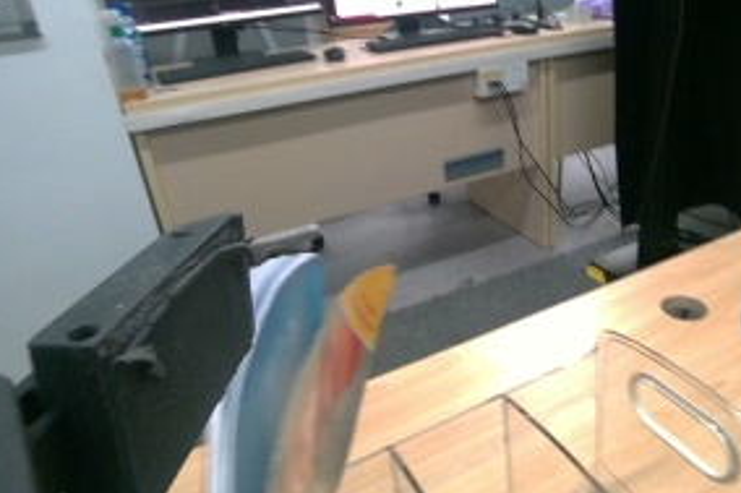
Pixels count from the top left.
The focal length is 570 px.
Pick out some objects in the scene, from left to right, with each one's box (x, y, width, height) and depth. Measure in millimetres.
1. plastic water bottle: [102, 10, 47, 94]; 1302 mm
2. plastic water bottle: [112, 3, 42, 83]; 1320 mm
3. wooden office desk: [125, 21, 488, 224]; 1512 mm
4. black keyboard: [154, 50, 162, 33]; 1670 mm
5. black keyboard: [365, 26, 139, 26]; 1797 mm

